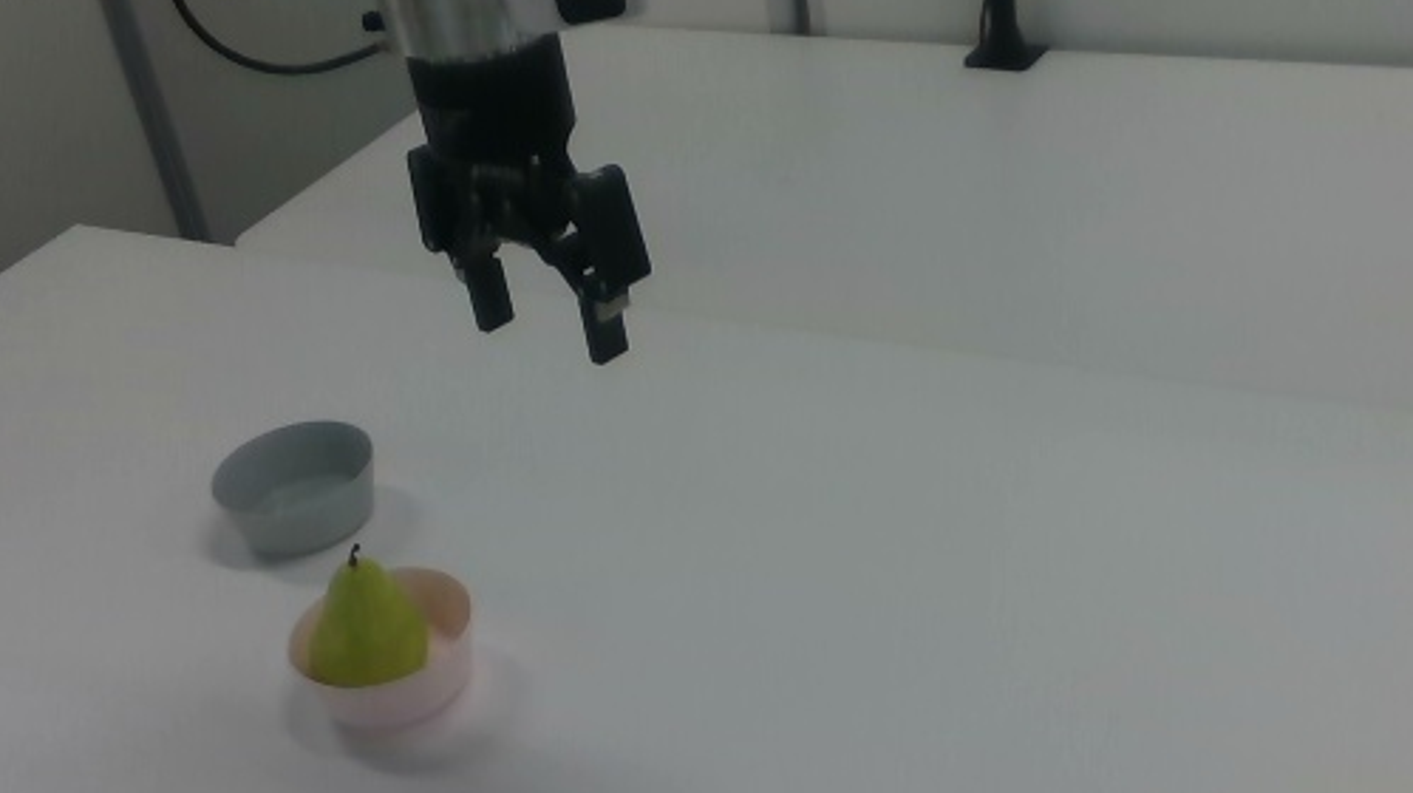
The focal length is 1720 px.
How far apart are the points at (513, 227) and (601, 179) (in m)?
0.07
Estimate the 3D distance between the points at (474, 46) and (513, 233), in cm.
11.1
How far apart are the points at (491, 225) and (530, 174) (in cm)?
5.4
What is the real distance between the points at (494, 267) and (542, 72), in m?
0.14
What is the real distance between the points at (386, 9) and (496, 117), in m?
0.07
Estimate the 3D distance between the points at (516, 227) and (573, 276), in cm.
3.8
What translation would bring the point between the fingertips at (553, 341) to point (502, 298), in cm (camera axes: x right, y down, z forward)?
-3.1, -2.4, 2.5
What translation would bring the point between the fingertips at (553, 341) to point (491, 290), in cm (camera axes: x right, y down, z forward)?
-3.6, -2.8, 1.8
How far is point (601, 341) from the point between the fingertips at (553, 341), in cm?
5.1
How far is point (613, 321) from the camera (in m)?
0.87
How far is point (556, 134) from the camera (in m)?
0.84
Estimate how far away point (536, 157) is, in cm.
83.6
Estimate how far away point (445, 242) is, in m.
0.93
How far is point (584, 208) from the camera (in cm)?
82.5
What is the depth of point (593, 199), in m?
0.82
